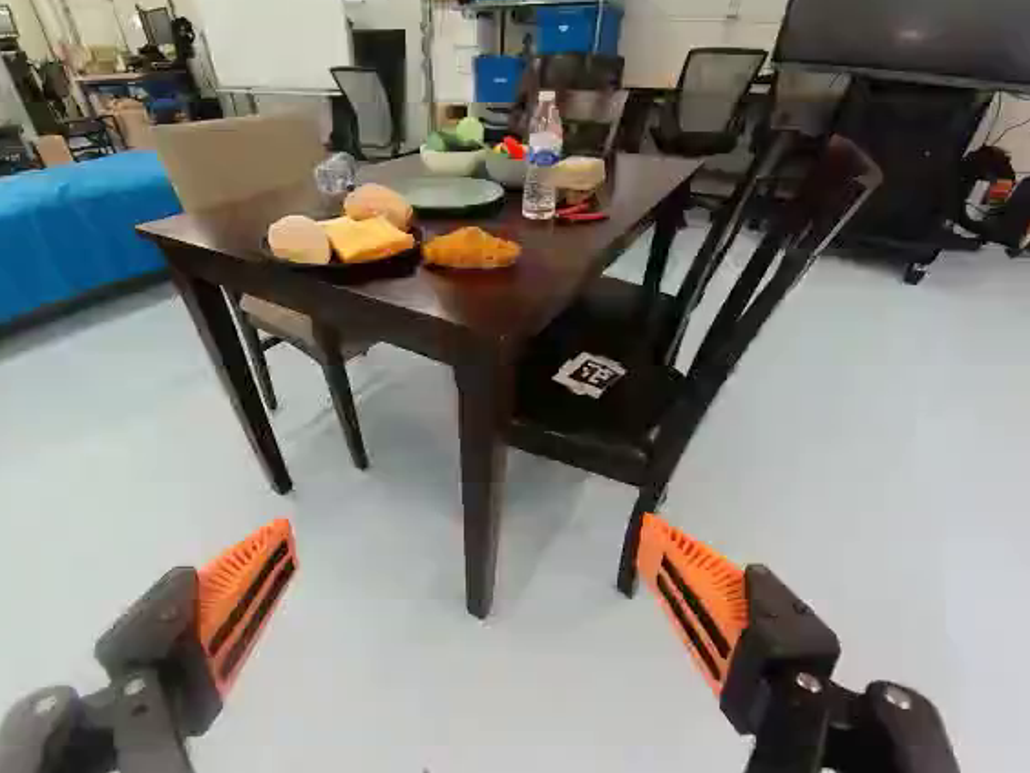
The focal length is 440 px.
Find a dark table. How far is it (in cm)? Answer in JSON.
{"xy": [506, 302], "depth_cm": 55.0}
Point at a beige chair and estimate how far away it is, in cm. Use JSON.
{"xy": [240, 159], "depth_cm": 102.0}
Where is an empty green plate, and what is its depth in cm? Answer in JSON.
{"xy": [453, 192], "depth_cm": 94.3}
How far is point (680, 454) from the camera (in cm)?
76.0
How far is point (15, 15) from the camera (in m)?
4.502
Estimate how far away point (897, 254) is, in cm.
276.9
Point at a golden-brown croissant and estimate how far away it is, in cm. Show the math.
Location: (472, 249)
Opposite edges: (422, 248), (521, 248)
Size in pixels = 521 − 422 = 99 px
Actual size ≈ 14.4 cm
Depth = focal length × actual size / size in pixels = 440 × 14.4 / 99 = 64.0 cm
